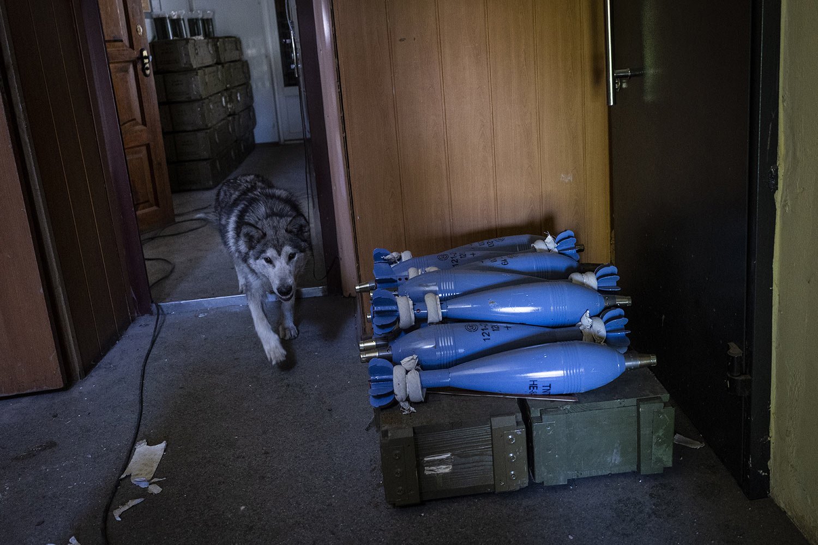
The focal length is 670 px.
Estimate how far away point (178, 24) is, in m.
7.938
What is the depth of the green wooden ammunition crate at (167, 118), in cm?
713.3
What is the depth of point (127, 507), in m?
2.129
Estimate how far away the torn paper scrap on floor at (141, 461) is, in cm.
236.9
